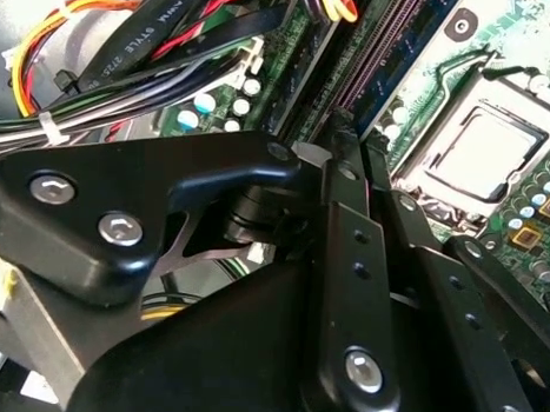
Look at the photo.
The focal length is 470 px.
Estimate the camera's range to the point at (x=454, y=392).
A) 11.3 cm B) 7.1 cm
B) 7.1 cm
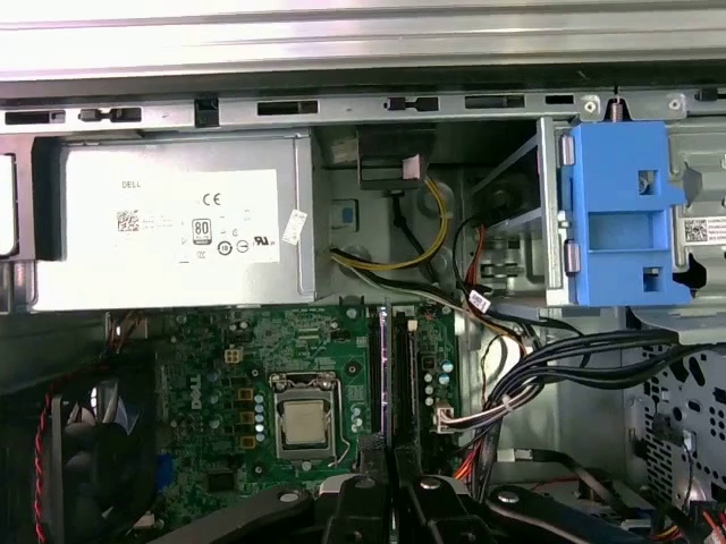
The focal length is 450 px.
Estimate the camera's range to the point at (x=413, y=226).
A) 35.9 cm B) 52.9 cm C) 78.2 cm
A) 35.9 cm
